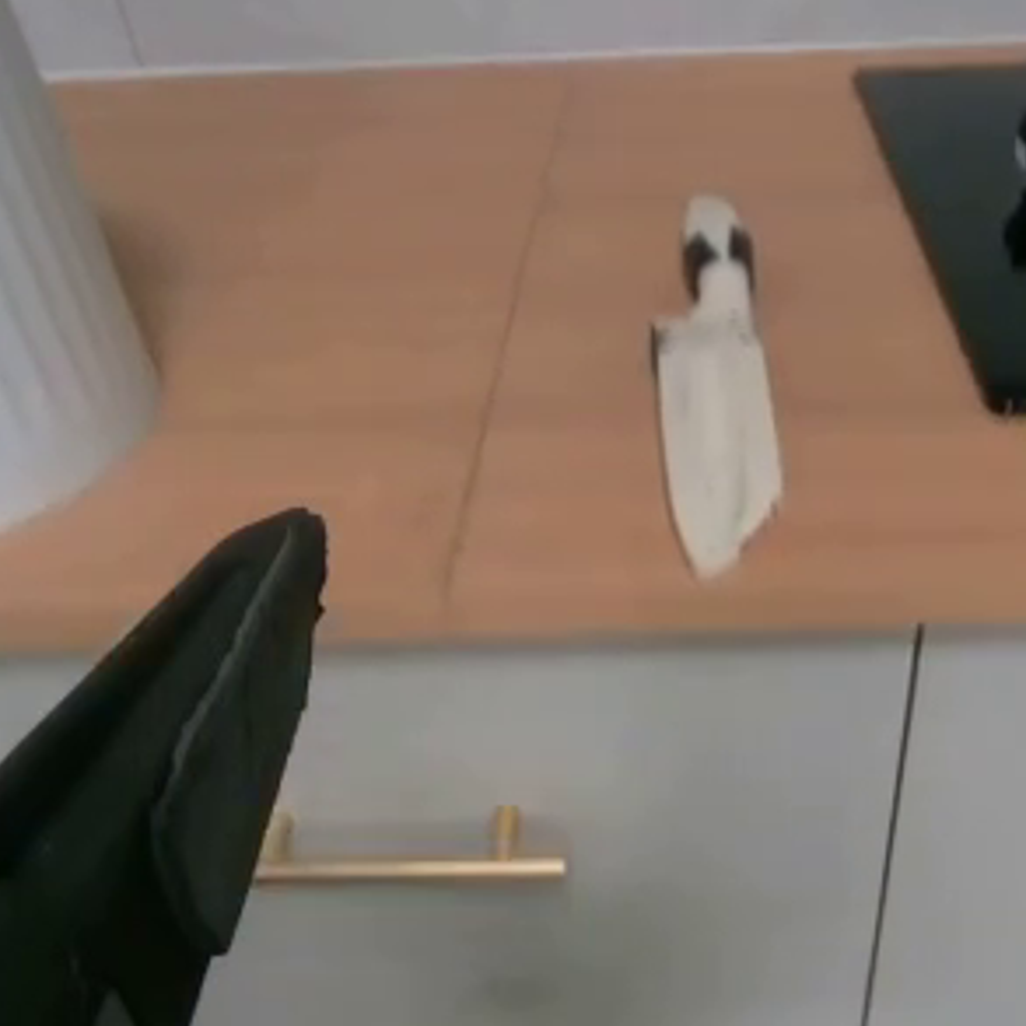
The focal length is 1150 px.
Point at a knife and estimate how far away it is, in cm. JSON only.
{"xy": [705, 355], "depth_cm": 44.2}
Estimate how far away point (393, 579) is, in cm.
37.7
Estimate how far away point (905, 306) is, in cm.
49.7
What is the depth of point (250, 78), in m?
0.745
